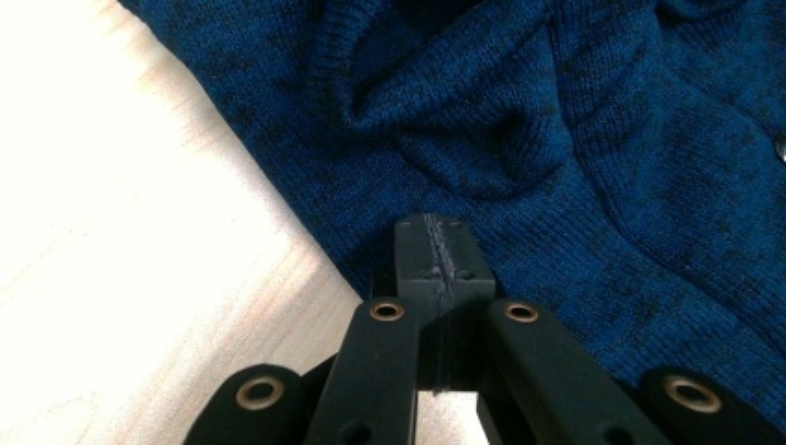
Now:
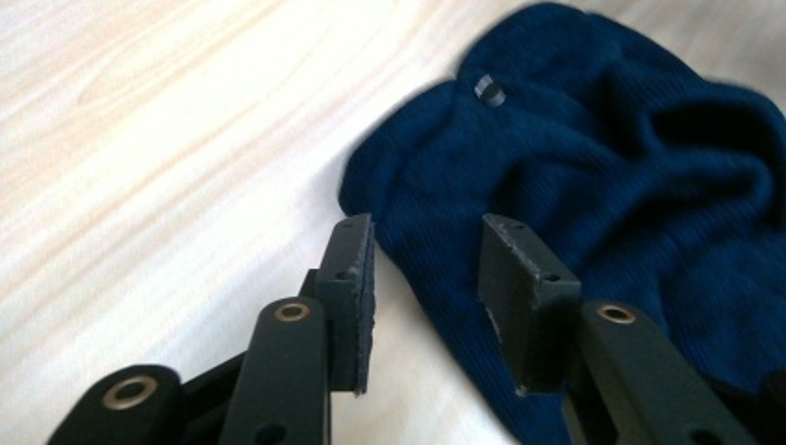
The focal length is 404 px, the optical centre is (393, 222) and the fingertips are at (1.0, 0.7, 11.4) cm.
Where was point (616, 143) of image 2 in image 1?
out of view
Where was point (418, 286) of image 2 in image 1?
[216, 90]
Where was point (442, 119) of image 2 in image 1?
out of view
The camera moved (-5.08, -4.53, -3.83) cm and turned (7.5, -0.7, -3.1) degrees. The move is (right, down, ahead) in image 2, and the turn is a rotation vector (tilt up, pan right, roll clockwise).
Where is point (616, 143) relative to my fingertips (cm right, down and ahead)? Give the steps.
Same point in image 1: out of view, so can't triangulate
Estimated depth ≈ 17.4 cm
Right of the camera = (x - centre x) · depth / focal length = (616 - 393) · 17.4 / 404 = 9.6 cm
Down from the camera = (y - centre y) · depth / focal length = (143 - 222) · 17.4 / 404 = -3.4 cm
From the fingertips = (right, down, depth) - fingertips = (9.6, -3.4, 17.4) - (1.0, 0.7, 11.4) = (8.6, -4.1, 6.0) cm
Is that point where the fingertips would close? no
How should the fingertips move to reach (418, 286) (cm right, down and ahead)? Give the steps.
Same point in image 1: (216, 90)
Lens distortion: small
With the camera's turn undone = (216, 90) rotated by (-7.5, 0.7, 3.1) degrees = (233, 138)
Parallax in x = 233 - 418 = -185 px
Pixels from centre = 233 - 393 = -160 px
Depth = (focal length · move right - pixels from centre · move ahead) / parallax = (404 · (-5.08) - (-160) · (-3.83)) / (-185) = (-2052.32 - 612.8) / (-185) = -2665.12 / (-185) = 14.4 cm
Right of the camera = (x - centre x) · depth / focal length = (418 - 393) · 14.4 / 404 = 0.9 cm
Down from the camera = (y - centre y) · depth / focal length = (286 - 222) · 14.4 / 404 = 2.3 cm
From the fingertips = (right, down, depth) - fingertips = (0.9, 2.3, 14.4) - (1.0, 0.7, 11.4) = (-0.1, 1.6, 3.0) cm
Is that point where the fingertips would close? no
